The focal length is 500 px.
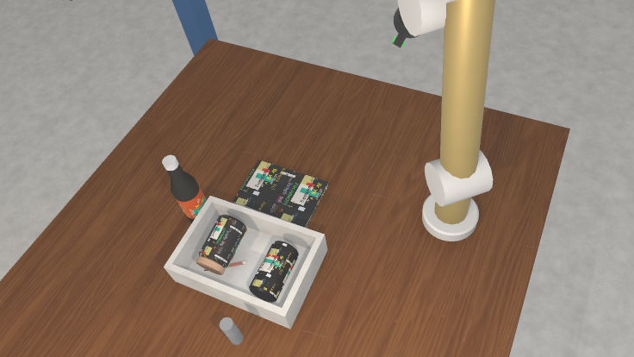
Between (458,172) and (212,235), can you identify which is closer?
(458,172)

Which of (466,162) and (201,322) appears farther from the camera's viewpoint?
(201,322)

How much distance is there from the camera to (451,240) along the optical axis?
1124 millimetres

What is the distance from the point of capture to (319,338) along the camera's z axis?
3.405ft

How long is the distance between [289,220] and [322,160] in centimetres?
19.9

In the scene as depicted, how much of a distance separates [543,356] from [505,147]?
0.894 m

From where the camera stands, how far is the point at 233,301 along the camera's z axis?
1070mm

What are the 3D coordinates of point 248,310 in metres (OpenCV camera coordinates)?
(-0.148, 0.284, 1.076)

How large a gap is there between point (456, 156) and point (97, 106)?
232.8cm

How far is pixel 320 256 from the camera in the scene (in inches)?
43.67

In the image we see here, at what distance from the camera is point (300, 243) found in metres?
1.156

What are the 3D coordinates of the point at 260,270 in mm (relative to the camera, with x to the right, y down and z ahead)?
(-122, 198, 1074)

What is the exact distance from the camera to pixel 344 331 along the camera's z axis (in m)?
1.040

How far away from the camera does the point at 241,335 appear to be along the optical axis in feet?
3.425

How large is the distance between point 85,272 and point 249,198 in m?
0.425

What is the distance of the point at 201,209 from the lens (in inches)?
45.99

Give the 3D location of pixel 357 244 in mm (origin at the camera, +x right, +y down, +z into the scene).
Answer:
(93, 153, 1155)

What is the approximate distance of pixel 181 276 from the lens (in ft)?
3.571

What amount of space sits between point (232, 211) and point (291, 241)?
6.16 inches

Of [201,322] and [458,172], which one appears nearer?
[458,172]

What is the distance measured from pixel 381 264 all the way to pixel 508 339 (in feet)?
0.981
